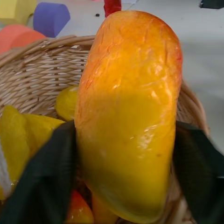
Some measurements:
please estimate depth for the banana seen at (1, 149)
Answer in millimeters.
147 mm.

The spot at pixel (117, 173) to the banana seen at (1, 149), how far? Answer in millimeters.
122 mm.

Of the two, the spot at pixel (141, 199) and the spot at pixel (50, 89), which is closest to the camera?
The spot at pixel (141, 199).

